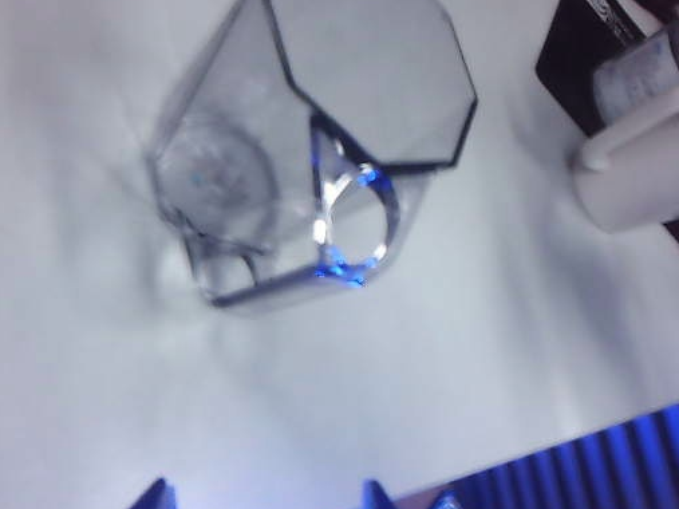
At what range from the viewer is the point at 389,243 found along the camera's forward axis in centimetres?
16.9

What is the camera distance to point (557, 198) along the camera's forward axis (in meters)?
0.42

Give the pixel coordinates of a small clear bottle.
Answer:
(670, 51)

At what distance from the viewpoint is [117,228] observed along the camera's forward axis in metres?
0.22

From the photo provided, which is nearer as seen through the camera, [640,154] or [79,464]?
[79,464]

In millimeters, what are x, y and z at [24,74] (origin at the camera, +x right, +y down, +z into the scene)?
(-114, -66, 219)

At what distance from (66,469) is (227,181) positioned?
0.10 m

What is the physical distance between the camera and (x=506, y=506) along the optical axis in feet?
3.80

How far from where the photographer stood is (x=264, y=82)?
159 mm

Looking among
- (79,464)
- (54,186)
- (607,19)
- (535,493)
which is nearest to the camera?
(79,464)

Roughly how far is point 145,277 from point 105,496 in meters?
0.07

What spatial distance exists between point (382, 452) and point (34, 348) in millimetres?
146

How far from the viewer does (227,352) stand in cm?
23.4

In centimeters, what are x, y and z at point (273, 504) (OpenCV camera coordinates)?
(-2.4, 9.2, 22.6)

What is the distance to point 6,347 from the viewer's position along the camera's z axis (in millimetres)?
189

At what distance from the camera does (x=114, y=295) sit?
21.4 cm

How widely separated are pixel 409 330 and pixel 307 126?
0.531 feet

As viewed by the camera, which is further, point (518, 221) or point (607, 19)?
point (607, 19)
